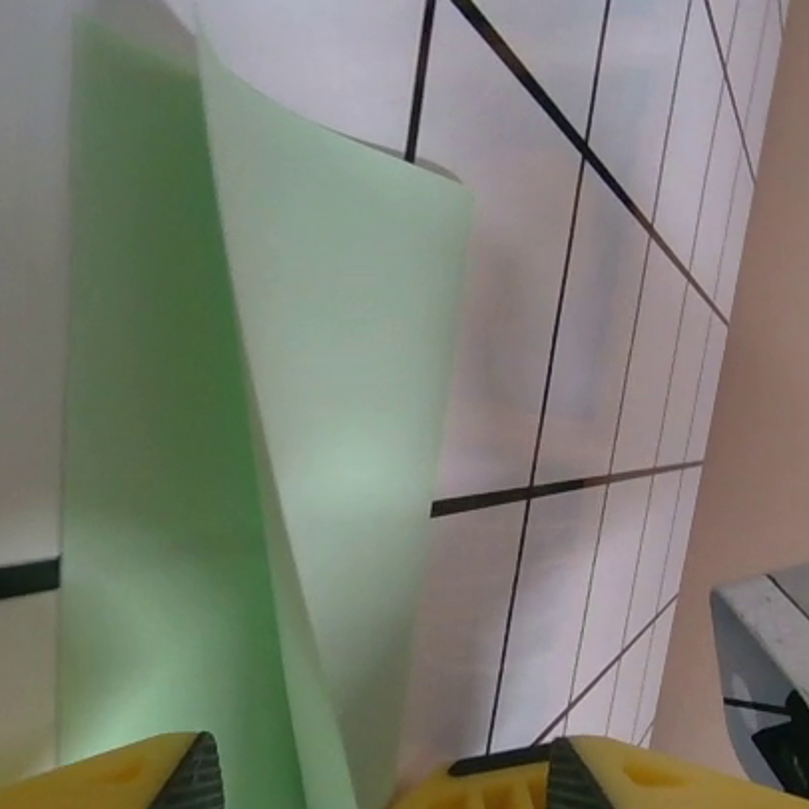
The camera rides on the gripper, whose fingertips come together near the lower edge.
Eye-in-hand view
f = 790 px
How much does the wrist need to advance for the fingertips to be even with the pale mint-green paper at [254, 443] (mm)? The forward distance from the fingertips along the gripper's axis to the pale mint-green paper at [254, 443] is 40 millimeters.
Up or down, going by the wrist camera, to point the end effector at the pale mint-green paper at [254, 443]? In the gripper's camera frame, the direction toward the pale mint-green paper at [254, 443] is up.
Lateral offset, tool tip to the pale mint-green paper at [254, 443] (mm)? The lateral move that lines the hand up with the pale mint-green paper at [254, 443] is 20 millimeters to the left.
